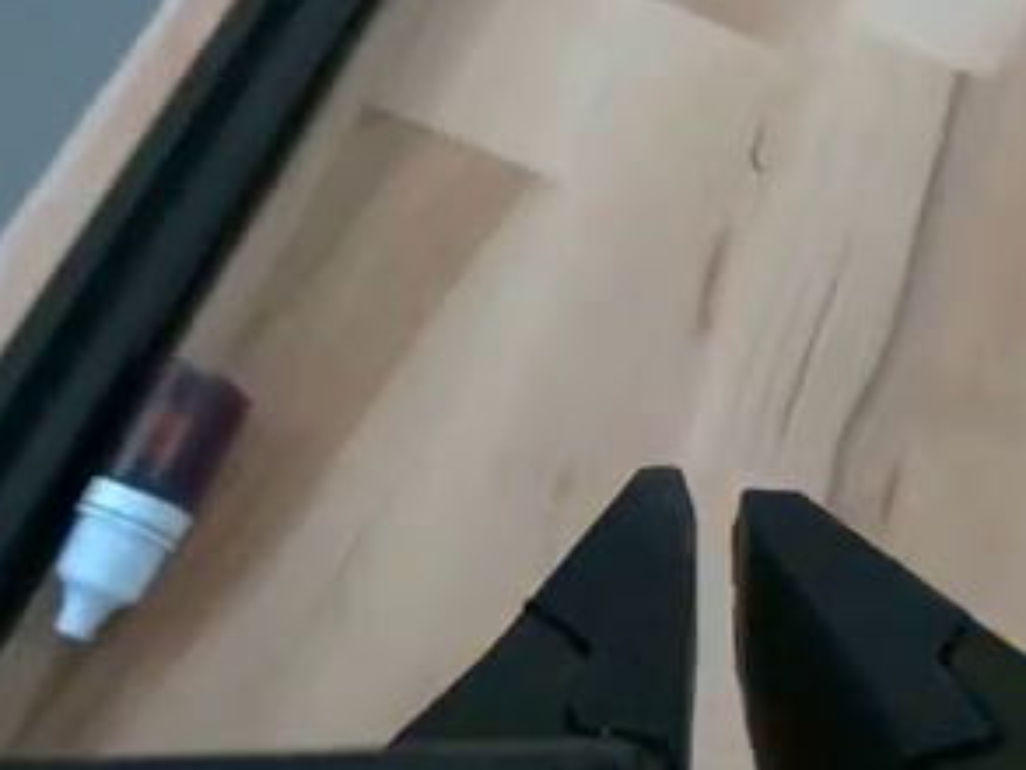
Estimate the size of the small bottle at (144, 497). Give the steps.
Physical span ≈ 5.0 cm
Opposite edges: (57, 628), (224, 378)
Span in the image = √((224 - 57)² + (628 - 378)²) = 301 px
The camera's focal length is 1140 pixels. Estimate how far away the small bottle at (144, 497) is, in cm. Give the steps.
Distance from the camera = focal length · physical span / span in the image = 1140 · 5.0 / 301 = 18.9 cm
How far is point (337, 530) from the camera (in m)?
0.208
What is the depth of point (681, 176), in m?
0.246
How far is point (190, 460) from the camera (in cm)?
19.8
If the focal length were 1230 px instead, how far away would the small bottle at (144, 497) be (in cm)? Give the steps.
Distance from the camera = focal length · physical span / span in the image = 1230 · 5.0 / 301 = 20.4 cm
